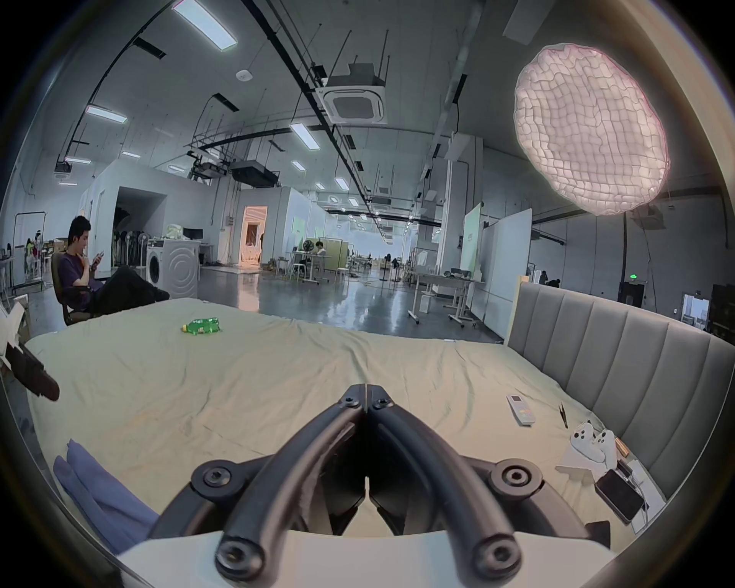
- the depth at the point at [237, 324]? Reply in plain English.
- The point at [237, 324] appears at a camera distance of 86.6 centimeters.
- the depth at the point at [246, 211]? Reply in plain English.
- The point at [246, 211] appears at a camera distance of 676.8 centimeters.
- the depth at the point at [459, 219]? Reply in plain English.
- The point at [459, 219] appears at a camera distance of 554.1 centimeters.
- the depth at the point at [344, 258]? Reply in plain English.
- The point at [344, 258] appears at a camera distance of 709.7 centimeters.
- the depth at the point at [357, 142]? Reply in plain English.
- The point at [357, 142] appears at a camera distance of 619.7 centimeters.
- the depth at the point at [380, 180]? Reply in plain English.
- The point at [380, 180] appears at a camera distance of 754.5 centimeters.
